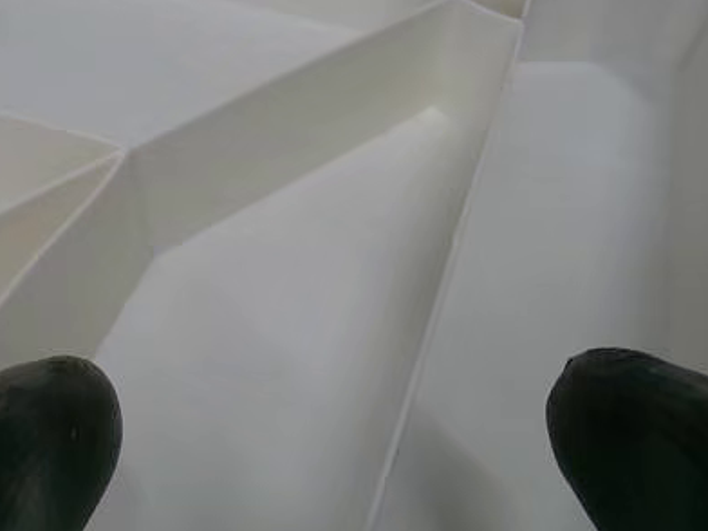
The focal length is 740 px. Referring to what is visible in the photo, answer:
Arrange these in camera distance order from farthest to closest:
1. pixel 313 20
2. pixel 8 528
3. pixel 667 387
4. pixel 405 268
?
pixel 313 20 → pixel 405 268 → pixel 667 387 → pixel 8 528

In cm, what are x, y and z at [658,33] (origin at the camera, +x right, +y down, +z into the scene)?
(8.7, -6.7, 22.9)

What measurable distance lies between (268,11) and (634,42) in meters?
0.109

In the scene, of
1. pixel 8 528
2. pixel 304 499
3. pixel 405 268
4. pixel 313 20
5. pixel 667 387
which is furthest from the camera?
pixel 313 20

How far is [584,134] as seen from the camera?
213mm

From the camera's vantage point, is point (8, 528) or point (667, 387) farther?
point (667, 387)

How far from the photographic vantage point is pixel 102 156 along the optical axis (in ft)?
0.490

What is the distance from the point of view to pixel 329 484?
0.134 m

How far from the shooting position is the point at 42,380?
0.081 metres

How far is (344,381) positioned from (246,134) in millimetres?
62

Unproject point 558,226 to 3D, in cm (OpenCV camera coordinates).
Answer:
(4.9, -0.9, 18.8)

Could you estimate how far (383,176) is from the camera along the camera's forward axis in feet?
0.638

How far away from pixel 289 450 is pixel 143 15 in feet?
0.504

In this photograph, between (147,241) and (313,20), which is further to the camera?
(313,20)

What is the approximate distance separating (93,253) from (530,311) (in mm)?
95

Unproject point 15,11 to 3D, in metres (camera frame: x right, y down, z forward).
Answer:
(-0.104, -0.078, 0.221)

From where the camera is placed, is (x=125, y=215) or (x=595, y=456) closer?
(x=595, y=456)

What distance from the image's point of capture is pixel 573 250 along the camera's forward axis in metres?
0.182

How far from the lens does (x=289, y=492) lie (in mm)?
133

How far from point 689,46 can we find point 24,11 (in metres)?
0.197

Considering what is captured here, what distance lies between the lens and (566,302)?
0.558 ft

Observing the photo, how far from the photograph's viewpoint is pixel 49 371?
3.33 inches

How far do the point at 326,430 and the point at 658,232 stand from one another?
0.317 ft
